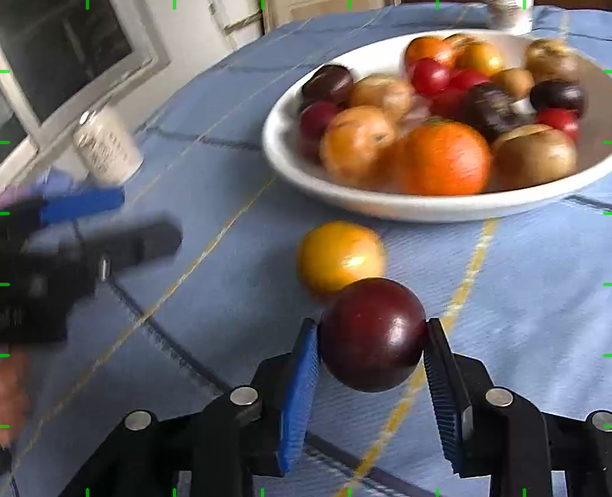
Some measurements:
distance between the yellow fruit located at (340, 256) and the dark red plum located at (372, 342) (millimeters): 48
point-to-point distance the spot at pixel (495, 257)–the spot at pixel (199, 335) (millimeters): 159
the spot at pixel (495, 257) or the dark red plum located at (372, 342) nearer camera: dark red plum located at (372, 342)
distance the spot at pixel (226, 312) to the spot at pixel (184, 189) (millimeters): 158
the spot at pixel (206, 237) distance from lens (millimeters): 246
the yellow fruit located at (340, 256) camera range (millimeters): 149
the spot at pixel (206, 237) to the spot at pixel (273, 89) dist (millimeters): 234
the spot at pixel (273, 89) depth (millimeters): 396
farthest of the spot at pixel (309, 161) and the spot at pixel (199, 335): spot at pixel (309, 161)
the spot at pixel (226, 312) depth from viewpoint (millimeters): 193
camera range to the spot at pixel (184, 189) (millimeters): 309
